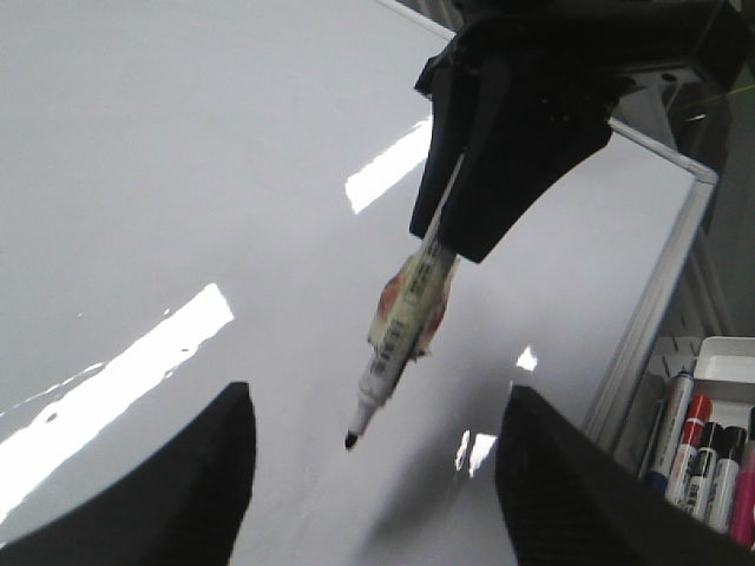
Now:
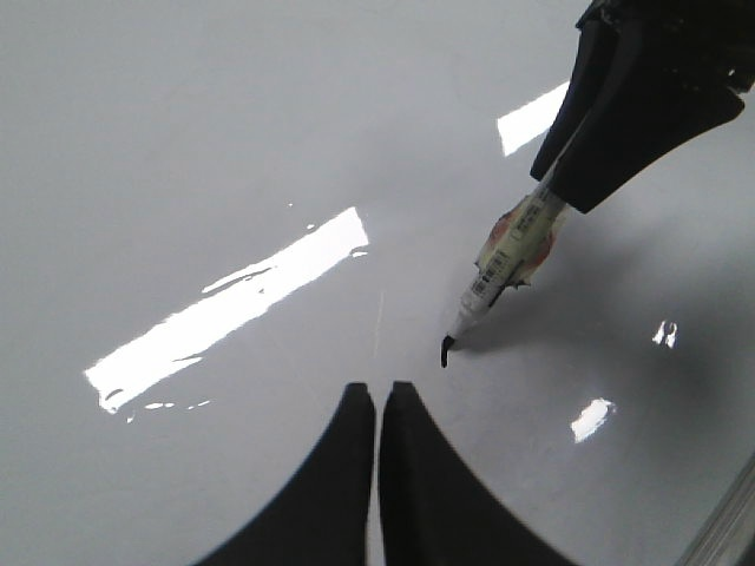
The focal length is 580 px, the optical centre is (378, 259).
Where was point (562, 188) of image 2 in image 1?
moved
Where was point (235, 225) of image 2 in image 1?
[7, 347]
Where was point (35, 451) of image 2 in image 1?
out of view
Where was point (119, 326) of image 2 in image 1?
out of view
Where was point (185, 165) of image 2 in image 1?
out of view
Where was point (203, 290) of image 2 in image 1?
out of view
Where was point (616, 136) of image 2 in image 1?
moved
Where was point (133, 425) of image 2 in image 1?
out of view
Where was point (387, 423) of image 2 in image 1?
on the gripper
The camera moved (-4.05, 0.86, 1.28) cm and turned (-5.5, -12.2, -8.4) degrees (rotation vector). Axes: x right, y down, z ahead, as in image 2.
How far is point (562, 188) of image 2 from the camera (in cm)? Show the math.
Same point in image 1: it moved, so can't triangulate
Depth by eye ≈ 23.2 cm
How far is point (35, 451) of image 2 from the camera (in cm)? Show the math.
Same point in image 1: out of view, so can't triangulate
Depth by eye ≈ 21.9 cm
